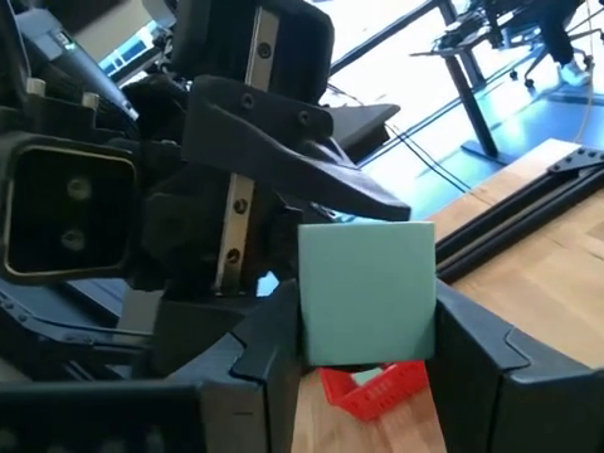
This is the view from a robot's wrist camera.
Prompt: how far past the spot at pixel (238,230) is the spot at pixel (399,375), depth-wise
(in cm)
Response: 24.9

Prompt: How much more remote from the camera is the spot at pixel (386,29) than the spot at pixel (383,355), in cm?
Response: 349.5

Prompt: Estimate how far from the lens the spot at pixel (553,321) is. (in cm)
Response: 40.0

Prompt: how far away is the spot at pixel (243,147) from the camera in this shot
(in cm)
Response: 13.0

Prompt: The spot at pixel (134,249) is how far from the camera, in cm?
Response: 16.1

